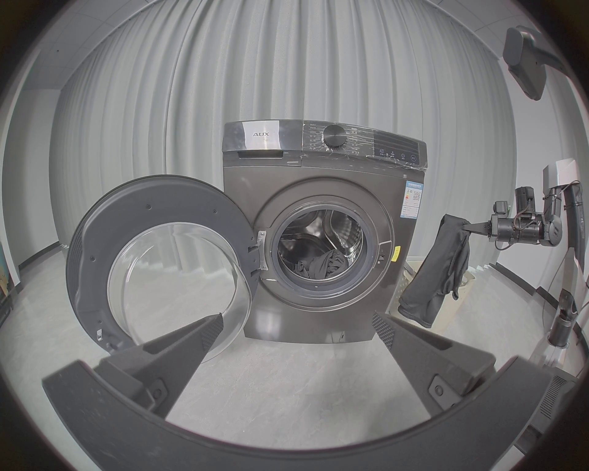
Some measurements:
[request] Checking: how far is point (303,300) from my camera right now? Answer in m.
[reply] approx. 0.547m
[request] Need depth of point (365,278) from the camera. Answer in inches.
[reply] approx. 20.1in
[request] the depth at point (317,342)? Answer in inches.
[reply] approx. 24.9in
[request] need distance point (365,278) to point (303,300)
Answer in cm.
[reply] approx. 23.2cm
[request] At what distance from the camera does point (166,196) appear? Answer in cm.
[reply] approx. 22.8cm
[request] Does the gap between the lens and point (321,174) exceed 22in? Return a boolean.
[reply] false
